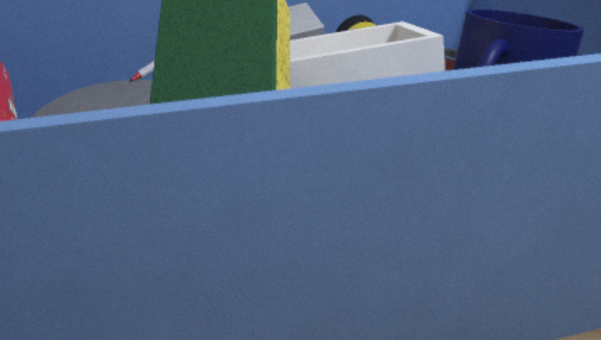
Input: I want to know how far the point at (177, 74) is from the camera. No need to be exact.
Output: 381 mm
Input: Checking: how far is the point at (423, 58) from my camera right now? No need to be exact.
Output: 432 mm
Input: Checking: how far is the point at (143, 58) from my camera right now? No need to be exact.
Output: 695 mm
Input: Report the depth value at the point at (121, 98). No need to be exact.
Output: 578 mm
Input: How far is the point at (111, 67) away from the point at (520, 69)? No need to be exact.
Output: 449 mm
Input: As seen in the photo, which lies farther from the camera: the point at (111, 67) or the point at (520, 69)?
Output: The point at (111, 67)
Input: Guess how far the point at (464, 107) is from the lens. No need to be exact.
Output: 358 mm
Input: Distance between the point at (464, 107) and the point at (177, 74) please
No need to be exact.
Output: 155 mm
